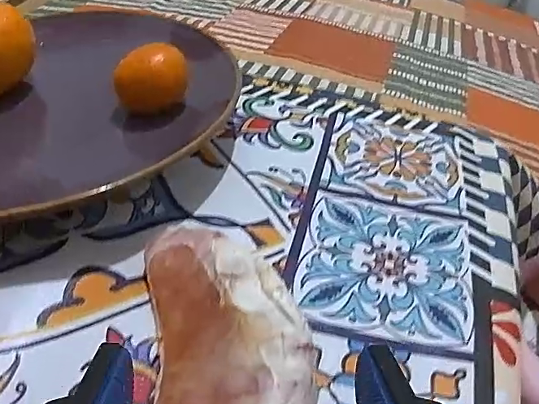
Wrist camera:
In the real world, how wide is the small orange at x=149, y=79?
The real width of the small orange at x=149, y=79 is roughly 32 mm.
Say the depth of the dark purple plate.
From the lens, the dark purple plate is about 211 mm away.
